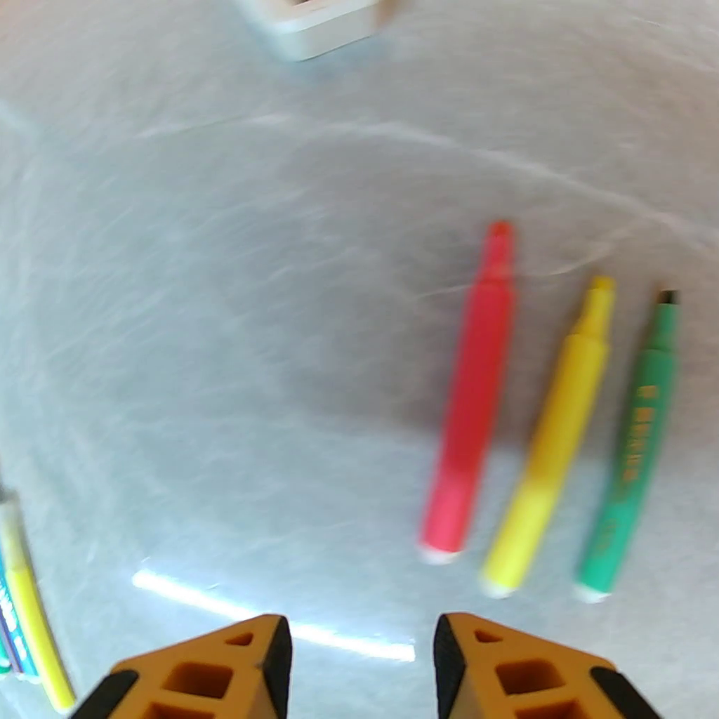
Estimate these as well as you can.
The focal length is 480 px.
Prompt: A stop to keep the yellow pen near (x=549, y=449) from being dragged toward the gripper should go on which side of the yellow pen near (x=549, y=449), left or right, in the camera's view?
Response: Left.

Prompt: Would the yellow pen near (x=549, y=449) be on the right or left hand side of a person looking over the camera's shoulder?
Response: Right.

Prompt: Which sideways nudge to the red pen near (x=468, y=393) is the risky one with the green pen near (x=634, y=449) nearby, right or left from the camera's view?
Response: Right.

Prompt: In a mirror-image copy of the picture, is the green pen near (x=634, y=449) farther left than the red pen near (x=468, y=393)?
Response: Yes.

